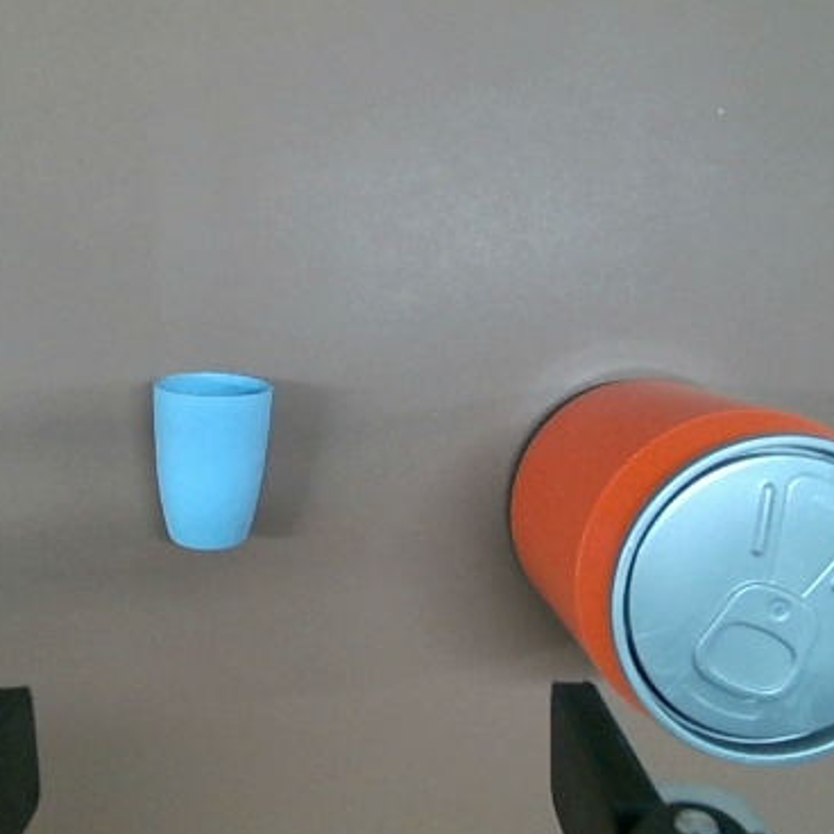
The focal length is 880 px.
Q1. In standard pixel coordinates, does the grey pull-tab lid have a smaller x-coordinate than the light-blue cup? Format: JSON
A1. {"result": "no"}

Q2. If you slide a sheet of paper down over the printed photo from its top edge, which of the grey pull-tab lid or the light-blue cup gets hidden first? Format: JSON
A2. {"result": "the light-blue cup"}

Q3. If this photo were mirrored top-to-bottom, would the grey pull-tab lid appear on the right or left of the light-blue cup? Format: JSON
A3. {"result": "right"}

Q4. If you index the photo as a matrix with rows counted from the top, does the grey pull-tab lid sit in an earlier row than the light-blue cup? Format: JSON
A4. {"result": "no"}

